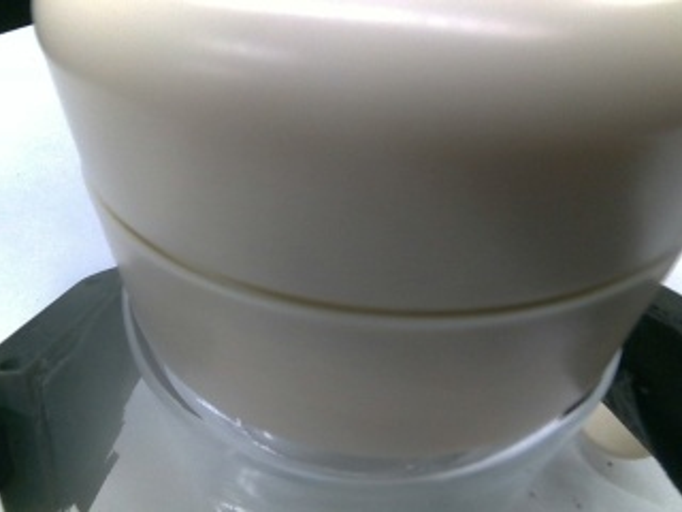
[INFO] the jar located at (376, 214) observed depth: 4.3 cm
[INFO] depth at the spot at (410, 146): 4.0 cm
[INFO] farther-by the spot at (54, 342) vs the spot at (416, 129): 2.1 cm
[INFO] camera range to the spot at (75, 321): 6.6 cm
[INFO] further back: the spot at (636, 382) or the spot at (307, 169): the spot at (636, 382)
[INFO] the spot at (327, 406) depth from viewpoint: 6.1 cm
